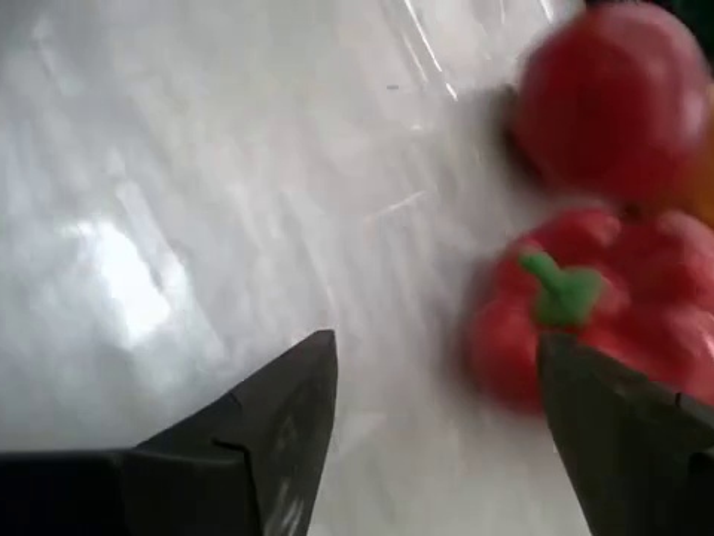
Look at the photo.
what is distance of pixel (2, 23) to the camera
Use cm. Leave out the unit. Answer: 11.6
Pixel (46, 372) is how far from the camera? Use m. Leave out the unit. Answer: 0.103
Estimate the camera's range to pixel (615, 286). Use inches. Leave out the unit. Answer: 5.3
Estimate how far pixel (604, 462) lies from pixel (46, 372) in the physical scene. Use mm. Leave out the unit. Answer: 107
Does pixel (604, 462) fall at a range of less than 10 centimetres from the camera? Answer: yes
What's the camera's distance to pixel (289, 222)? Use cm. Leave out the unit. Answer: 14.0
